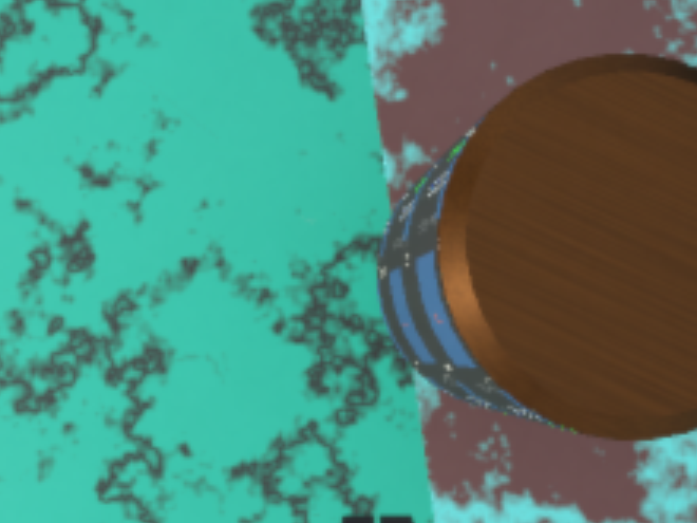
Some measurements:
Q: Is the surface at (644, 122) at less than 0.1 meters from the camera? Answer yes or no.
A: no
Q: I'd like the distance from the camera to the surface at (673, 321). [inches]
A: 9.1
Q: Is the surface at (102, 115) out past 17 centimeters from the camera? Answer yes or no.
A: yes
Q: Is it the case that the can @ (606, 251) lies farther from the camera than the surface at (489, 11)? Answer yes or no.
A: no
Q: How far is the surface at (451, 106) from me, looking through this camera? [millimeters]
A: 355
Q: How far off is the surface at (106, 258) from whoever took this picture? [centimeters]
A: 34.7
